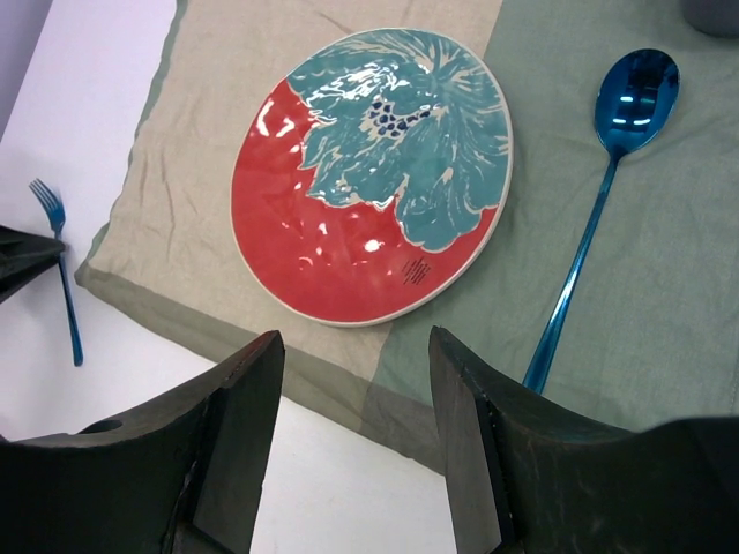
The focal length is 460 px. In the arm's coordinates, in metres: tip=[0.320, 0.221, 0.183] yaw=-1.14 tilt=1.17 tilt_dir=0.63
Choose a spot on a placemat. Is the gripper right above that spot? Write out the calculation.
Placemat: pixel (648, 357)
Going straight down, the gripper lands at: (466, 365)
Gap right in the picture ≈ 0.097 m
Gap up in the picture ≈ 0.000 m
Picture right, in the arm's axes = (cos(yaw), sin(yaw)) = (cos(-1.14), sin(-1.14)) = (0.418, -0.909)
Picture up, in the arm's axes = (-sin(yaw), cos(yaw)) = (0.909, 0.418)
Move = gap right × picture right + gap up × picture up = 0.097 × (0.418, -0.909) + 0.000 × (0.909, 0.418) = (0.041, -0.088) m
Goal = tip + move = (0.320, 0.221) + (0.041, -0.088) = (0.361, 0.133) m
Length of the move = √(0.041² + (-0.088)²) = 0.097 m
Lined up (within 0.02 m)? 0.097 ≥ 0.02, so no
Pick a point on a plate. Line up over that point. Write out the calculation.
Plate: pixel (375, 161)
Going straight down, the gripper lands at: (466, 365)
Gap right in the picture ≈ -0.053 m
Gap up in the picture ≈ 0.144 m
Picture right, in the arm's axes = (cos(yaw), sin(yaw)) = (cos(-1.14), sin(-1.14)) = (0.418, -0.909)
Picture up, in the arm's axes = (-sin(yaw), cos(yaw)) = (0.909, 0.418)
Move = gap right × picture right + gap up × picture up = -0.053 × (0.418, -0.909) + 0.144 × (0.909, 0.418) = (0.109, 0.108) m
Goal = tip + move = (0.320, 0.221) + (0.109, 0.108) = (0.429, 0.329) m
Length of the move = √(0.109² + 0.108²) = 0.153 m
Lined up before moving (within 0.02 m)? 0.153 ≥ 0.02, so no
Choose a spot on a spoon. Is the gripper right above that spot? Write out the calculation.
Spoon: pixel (637, 97)
Going straight down, the gripper lands at: (466, 365)
Gap right in the picture ≈ 0.109 m
Gap up in the picture ≈ 0.137 m
Picture right, in the arm's axes = (cos(yaw), sin(yaw)) = (cos(-1.14), sin(-1.14)) = (0.418, -0.909)
Picture up, in the arm's axes = (-sin(yaw), cos(yaw)) = (0.909, 0.418)
Move = gap right × picture right + gap up × picture up = 0.109 × (0.418, -0.909) + 0.137 × (0.909, 0.418) = (0.170, -0.042) m
Goal = tip + move = (0.320, 0.221) + (0.170, -0.042) = (0.490, 0.179) m
Length of the move = √(0.170² + (-0.042)²) = 0.175 m
Lined up (within 0.02 m)? 0.175 ≥ 0.02, so no
